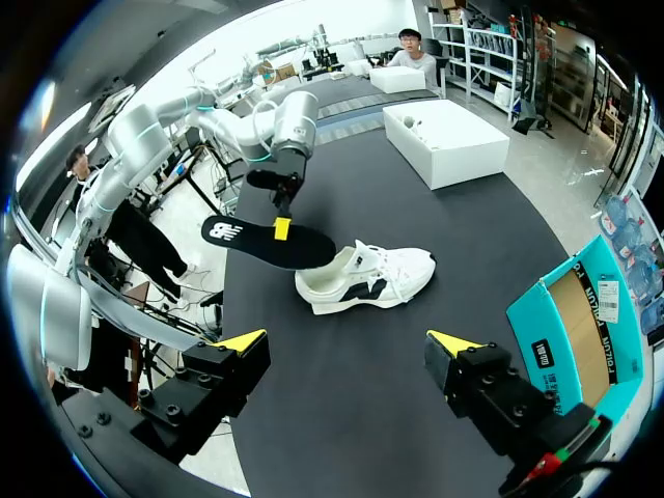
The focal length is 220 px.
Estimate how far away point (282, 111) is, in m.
0.41
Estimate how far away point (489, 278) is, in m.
0.42
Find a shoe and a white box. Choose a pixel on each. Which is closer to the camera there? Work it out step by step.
Shoe: at (375, 275), depth ≈ 40.4 cm
White box: at (462, 149), depth ≈ 48.1 cm
Compare the depths: 40.4 < 48.1
Closer: shoe
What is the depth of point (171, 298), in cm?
155.1
